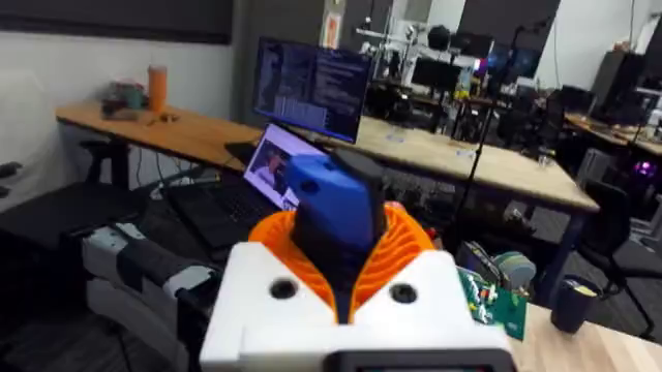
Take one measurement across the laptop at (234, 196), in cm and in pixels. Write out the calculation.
Real size ≈ 38.9 cm
Opposite edges: (187, 227), (312, 146)
Size in pixels = sqrt((312 - 187)^2 + (227 - 146)^2) = 149 px
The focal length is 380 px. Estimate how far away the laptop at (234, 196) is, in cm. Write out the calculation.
Depth = focal length * real size / size in pixels = 380 * 38.9 / 149 = 99.2 cm
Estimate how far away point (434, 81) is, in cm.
478.8
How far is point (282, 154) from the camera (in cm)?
111.2
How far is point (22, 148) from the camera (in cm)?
160.4
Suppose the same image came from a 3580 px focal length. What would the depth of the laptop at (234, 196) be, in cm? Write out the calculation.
Depth = focal length * real size / size in pixels = 3580 * 38.9 / 149 = 934.6 cm
